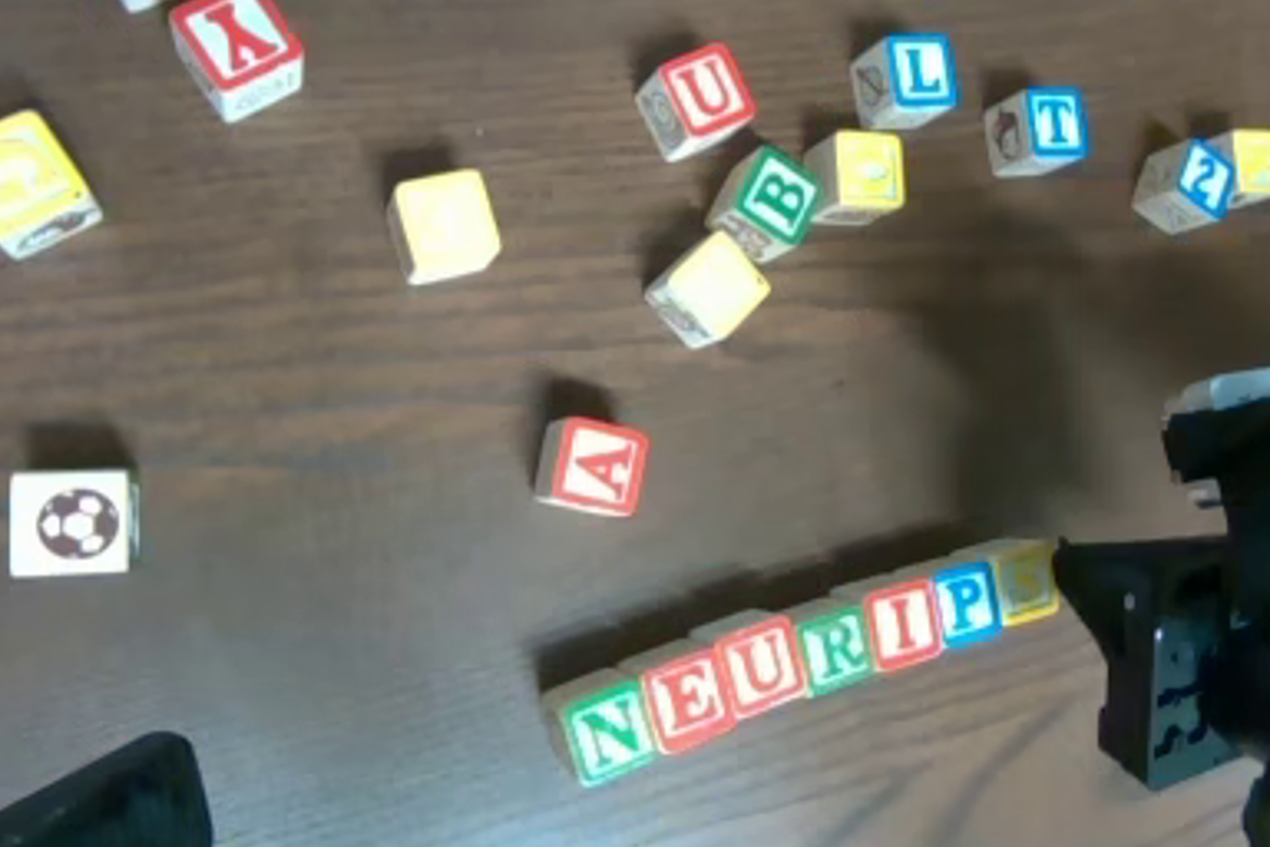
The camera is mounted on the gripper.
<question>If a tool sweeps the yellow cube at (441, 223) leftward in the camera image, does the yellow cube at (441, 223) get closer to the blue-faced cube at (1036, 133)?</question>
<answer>no</answer>
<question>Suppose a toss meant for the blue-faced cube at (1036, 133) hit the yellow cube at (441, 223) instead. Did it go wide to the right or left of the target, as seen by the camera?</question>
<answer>left</answer>
